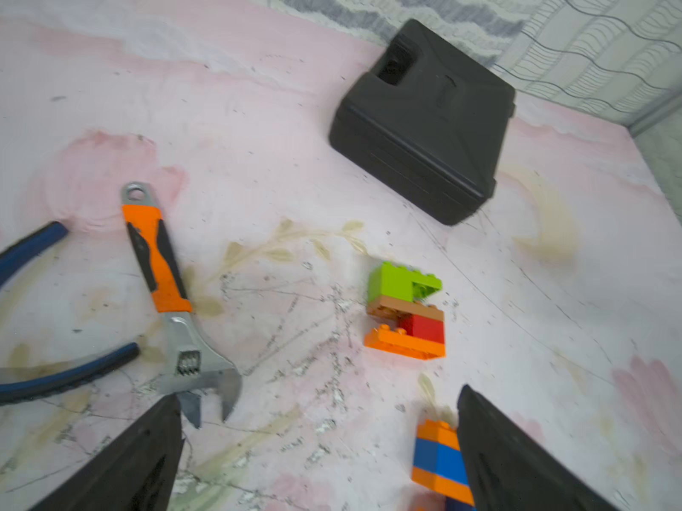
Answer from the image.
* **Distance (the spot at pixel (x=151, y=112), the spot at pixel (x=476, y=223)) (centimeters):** 39.6
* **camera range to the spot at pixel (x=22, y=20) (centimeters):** 27.3
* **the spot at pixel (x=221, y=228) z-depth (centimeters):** 26.3
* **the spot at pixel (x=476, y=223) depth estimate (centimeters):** 38.0
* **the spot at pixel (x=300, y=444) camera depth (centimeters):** 22.0
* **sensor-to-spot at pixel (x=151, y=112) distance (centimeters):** 28.4
